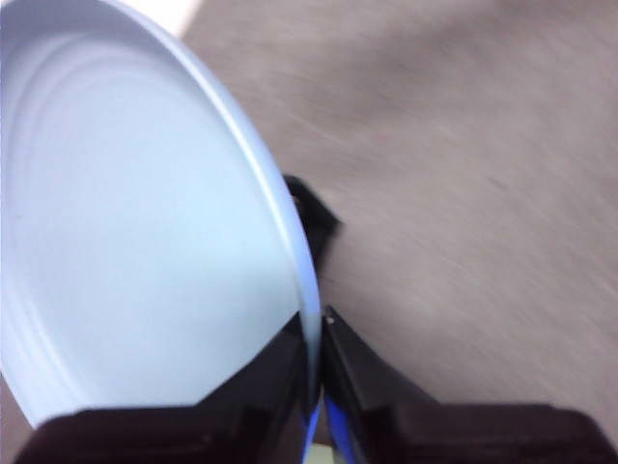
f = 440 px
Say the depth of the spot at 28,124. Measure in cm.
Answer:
17.9
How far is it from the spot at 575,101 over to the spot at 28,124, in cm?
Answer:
37.6
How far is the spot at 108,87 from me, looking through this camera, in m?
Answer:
0.153
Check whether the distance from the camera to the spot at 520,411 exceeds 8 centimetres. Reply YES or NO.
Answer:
NO
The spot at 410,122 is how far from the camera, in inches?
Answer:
17.2
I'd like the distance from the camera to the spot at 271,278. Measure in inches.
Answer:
5.3
